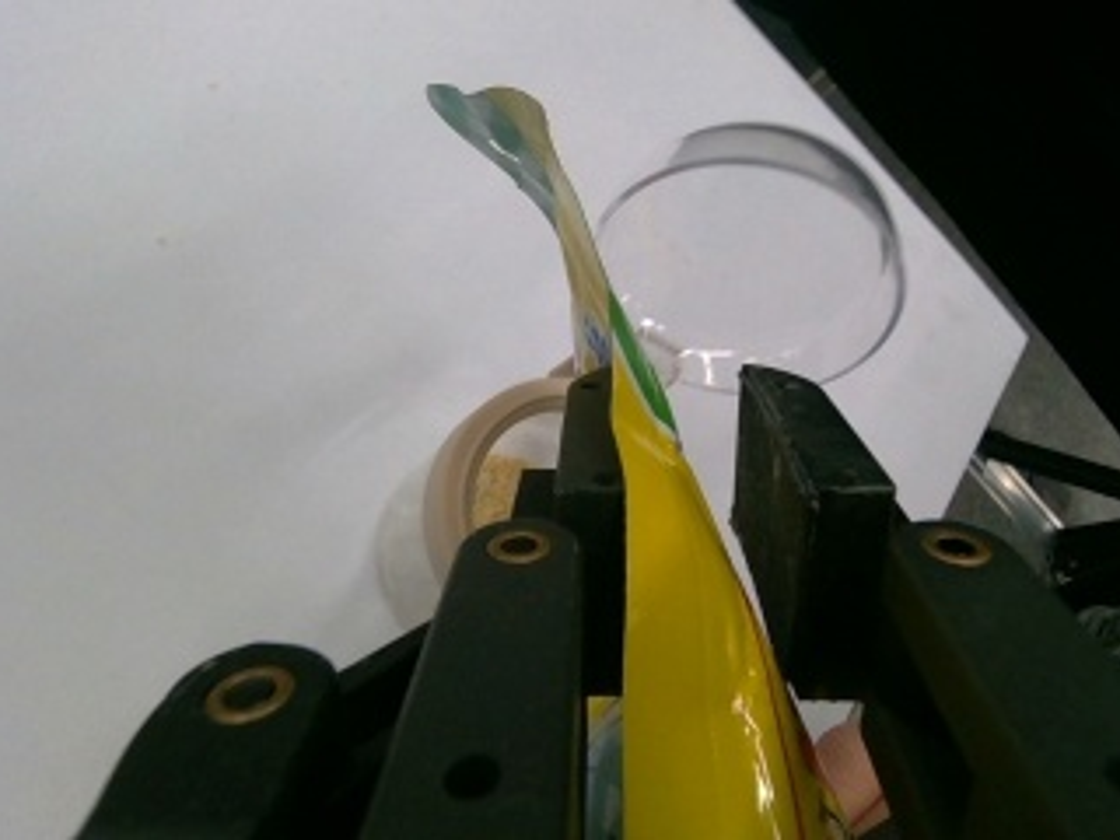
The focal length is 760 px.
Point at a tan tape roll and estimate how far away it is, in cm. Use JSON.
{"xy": [533, 397], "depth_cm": 21.8}
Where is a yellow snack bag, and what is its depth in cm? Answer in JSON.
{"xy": [719, 747], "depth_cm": 7.2}
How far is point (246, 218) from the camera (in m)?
0.287
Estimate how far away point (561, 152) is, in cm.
36.2
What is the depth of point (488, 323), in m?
0.321
